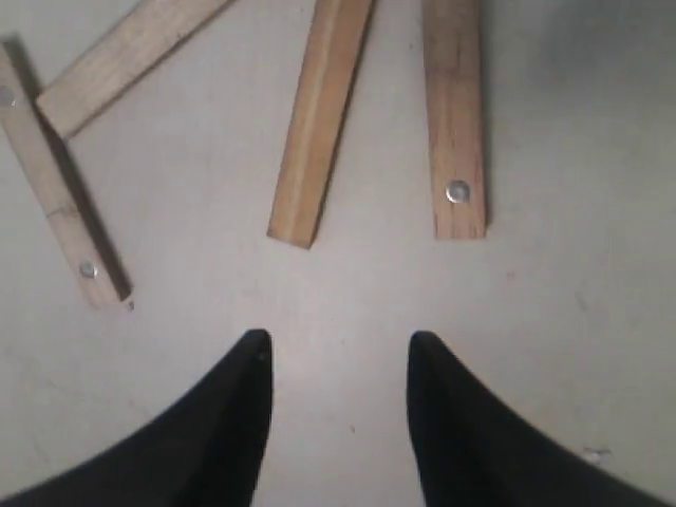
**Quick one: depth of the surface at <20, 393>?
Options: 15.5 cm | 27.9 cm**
27.9 cm

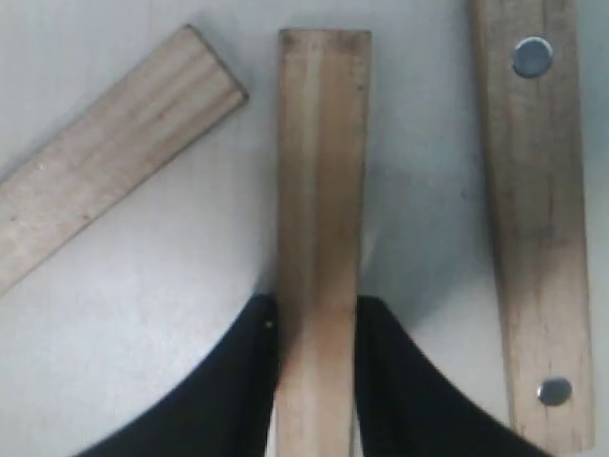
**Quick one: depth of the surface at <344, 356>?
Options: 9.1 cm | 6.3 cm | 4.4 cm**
9.1 cm

